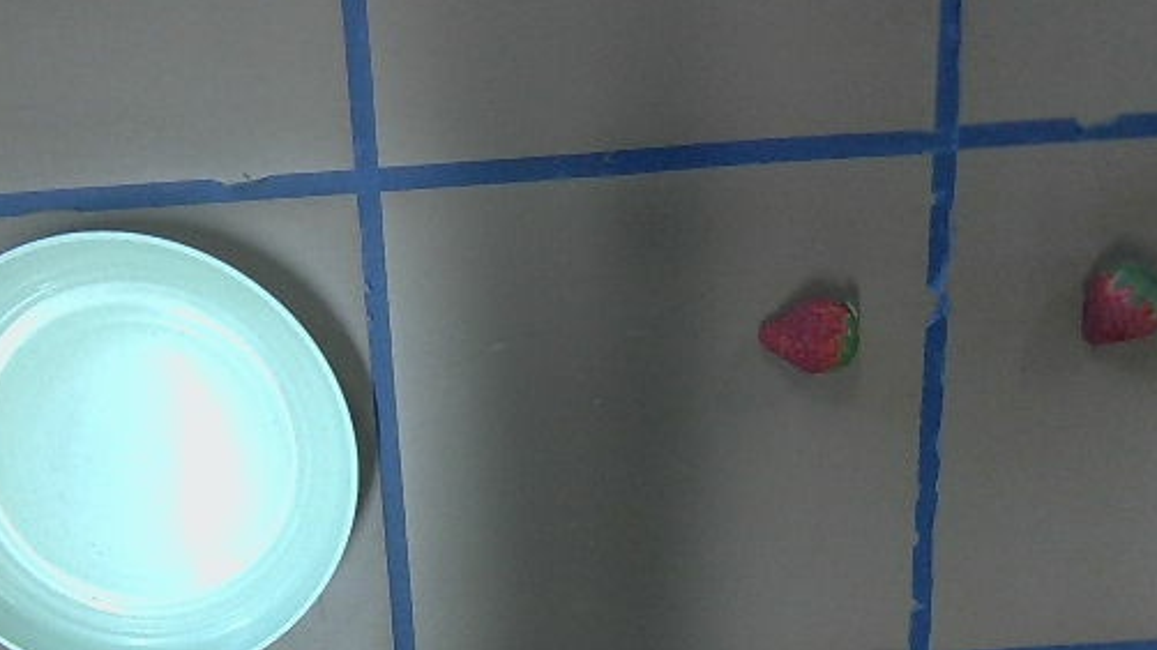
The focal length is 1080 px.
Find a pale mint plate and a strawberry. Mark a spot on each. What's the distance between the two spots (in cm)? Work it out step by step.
Pale mint plate: at (123, 436), depth ≈ 46.6 cm
Strawberry: at (814, 333), depth ≈ 43.5 cm
Difference across the image ≈ 29.1 cm
Depth difference = 46.6 − 43.5 = 3.1 cm
Straight-line distance = √(difference across the image² + depth difference²) = √(29.1² + 3.1²) = 29.3 cm
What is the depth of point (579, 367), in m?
0.464
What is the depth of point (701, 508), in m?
0.481
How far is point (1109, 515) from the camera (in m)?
0.484
